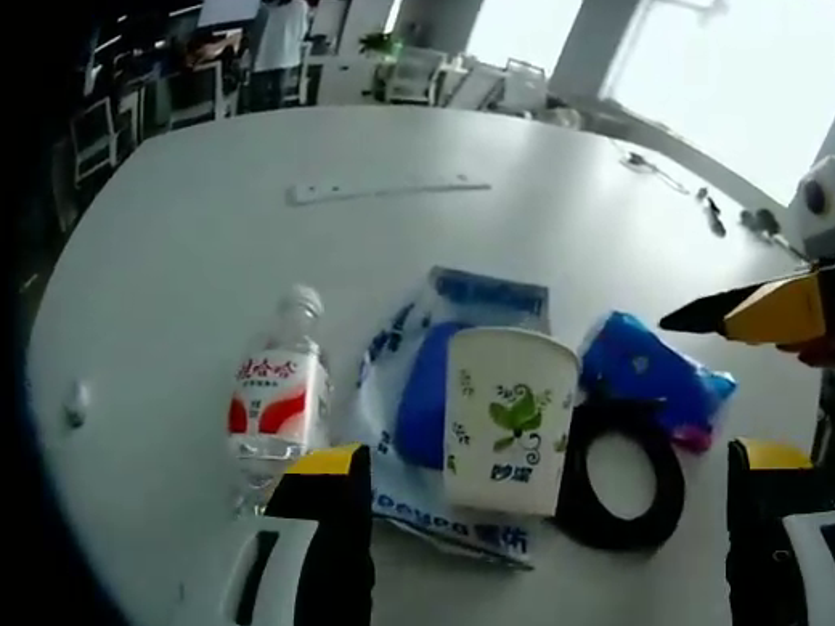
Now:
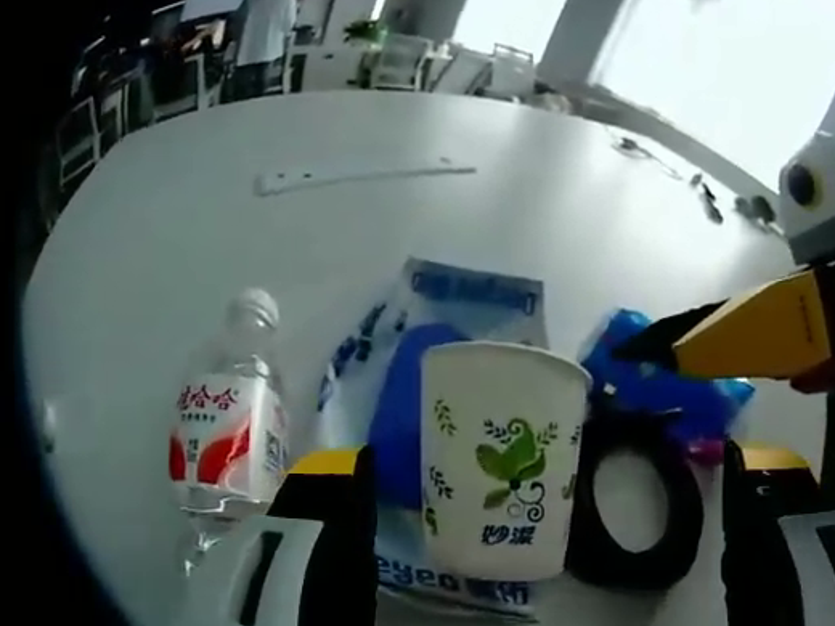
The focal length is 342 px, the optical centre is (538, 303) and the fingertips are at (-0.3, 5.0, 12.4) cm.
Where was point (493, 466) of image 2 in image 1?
[502, 419]
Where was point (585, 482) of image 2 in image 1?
[578, 454]
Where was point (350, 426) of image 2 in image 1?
[383, 400]
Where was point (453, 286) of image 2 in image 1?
[471, 291]
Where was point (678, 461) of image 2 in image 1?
[664, 444]
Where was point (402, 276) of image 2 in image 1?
[427, 281]
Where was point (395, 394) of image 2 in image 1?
[422, 376]
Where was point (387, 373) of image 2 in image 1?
[415, 360]
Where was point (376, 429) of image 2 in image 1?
[405, 403]
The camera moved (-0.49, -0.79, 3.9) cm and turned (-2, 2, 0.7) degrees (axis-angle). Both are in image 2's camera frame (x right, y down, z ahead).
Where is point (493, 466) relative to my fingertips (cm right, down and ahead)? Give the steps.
Match in image 1: (502, 419)
Lens distortion: too large to triangulate
Estimated depth ≈ 9.8 cm
Right of the camera ≈ -1.4 cm
Down from the camera ≈ 5.1 cm
From the fingertips = (right, down, depth) − fingertips = (-1.4, 5.1, 9.8) − (-0.3, 5.0, 12.4) = (-1.1, 0.1, -2.6) cm
Is that point where the fingertips would close? maybe
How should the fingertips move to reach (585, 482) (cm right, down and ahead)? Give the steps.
Match in image 1: (578, 454)
Lens distortion: too large to triangulate
Estimated depth ≈ 16.2 cm
Right of the camera ≈ 2.5 cm
Down from the camera ≈ 9.5 cm
From the fingertips = (right, down, depth) − fingertips = (2.5, 9.5, 16.2) − (-0.3, 5.0, 12.4) = (2.8, 4.5, 3.8) cm
Is that point where the fingertips would close? no
